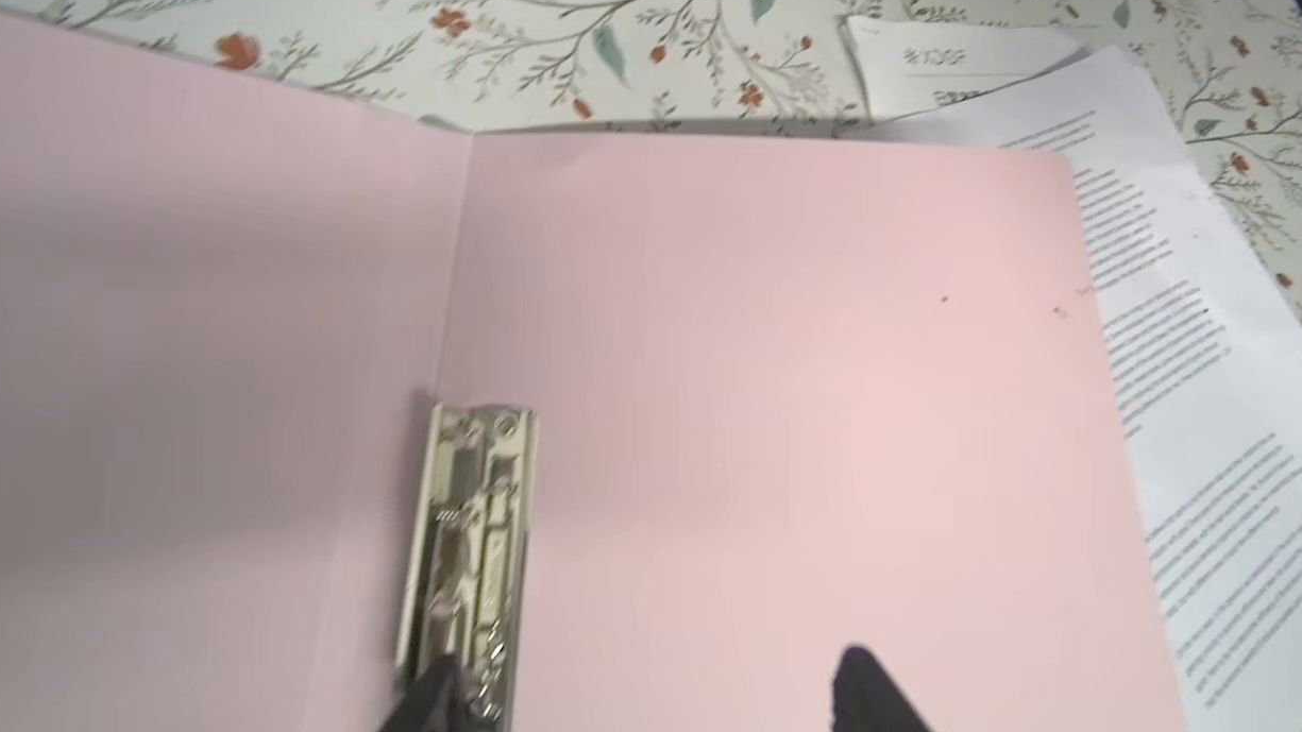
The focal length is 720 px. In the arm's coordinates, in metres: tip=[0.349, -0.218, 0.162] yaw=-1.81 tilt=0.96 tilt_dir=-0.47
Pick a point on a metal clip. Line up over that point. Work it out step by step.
Metal clip: at (467, 567)
Going straight down, the gripper lands at: (498, 677)
Error right in the picture: about -0.012 m
Error up in the picture: about 0.029 m
Picture right, in the arm's axes = (cos(yaw), sin(yaw)) = (cos(-1.81), sin(-1.81)) = (-0.237, -0.972)
Picture up, in the arm's axes = (-sin(yaw), cos(yaw)) = (0.972, -0.237)
Move = error right * picture right + error up * picture up = -0.012 * (-0.237, -0.972) + 0.029 * (0.972, -0.237) = (0.031, 0.005) m
Goal = tip + move = (0.349, -0.218) + (0.031, 0.005) = (0.380, -0.213) m
Length of the move = sqrt(0.031^2 + 0.005^2) = 0.031 m
Lined up before the move (within 0.02 m)? 0.031 >= 0.02, so no
